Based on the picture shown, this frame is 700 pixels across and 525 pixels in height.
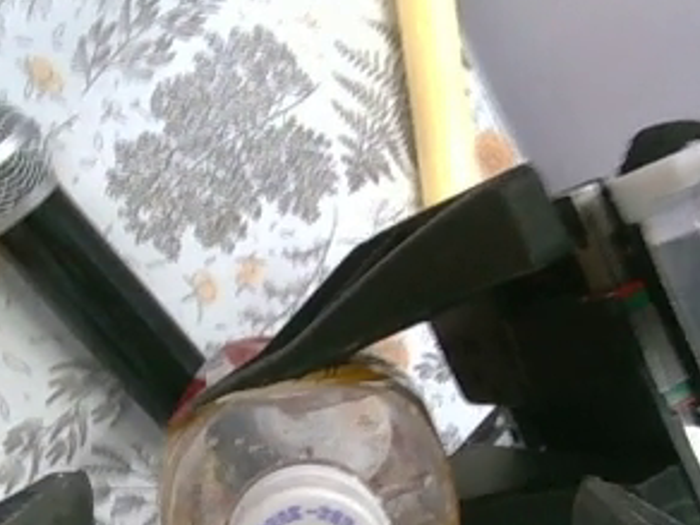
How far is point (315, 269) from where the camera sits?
0.503 meters

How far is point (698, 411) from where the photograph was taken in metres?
0.208

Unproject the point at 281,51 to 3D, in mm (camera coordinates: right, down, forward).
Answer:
(-37, -112, 524)

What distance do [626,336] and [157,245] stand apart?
0.913 ft

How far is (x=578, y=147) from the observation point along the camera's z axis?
2.243ft

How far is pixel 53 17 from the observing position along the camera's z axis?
433 millimetres

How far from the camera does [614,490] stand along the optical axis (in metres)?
0.134

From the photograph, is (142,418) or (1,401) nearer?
(1,401)

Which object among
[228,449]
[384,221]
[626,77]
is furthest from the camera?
[626,77]

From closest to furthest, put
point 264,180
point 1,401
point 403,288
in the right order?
point 403,288, point 1,401, point 264,180

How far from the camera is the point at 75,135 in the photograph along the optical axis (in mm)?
425

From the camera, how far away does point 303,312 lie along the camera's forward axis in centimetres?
27.6

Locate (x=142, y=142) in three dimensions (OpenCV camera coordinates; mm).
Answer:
(-97, -55, 448)

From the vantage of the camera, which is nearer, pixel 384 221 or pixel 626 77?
pixel 384 221

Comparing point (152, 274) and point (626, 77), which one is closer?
point (152, 274)

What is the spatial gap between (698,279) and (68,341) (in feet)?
0.989

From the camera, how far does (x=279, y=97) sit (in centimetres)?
51.4

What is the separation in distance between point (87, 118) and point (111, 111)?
0.014 metres

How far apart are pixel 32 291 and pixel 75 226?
1.70 inches

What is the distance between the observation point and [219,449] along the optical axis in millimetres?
189

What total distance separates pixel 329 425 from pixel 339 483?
0.097ft

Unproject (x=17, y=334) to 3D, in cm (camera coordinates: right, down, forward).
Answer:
(-13.6, 3.0, 38.3)

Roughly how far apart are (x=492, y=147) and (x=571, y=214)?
433 millimetres
